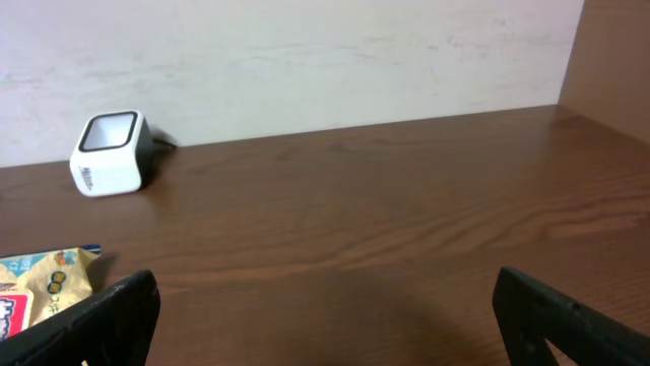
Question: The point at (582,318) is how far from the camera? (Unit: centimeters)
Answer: 6.6 centimeters

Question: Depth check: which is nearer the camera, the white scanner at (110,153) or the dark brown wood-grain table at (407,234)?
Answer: The dark brown wood-grain table

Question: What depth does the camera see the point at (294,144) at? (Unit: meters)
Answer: 0.563 meters

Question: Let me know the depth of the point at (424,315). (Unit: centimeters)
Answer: 27.0 centimeters

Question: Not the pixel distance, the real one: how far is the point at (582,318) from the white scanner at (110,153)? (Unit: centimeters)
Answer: 51.1 centimeters

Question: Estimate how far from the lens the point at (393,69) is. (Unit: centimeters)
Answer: 55.8 centimeters

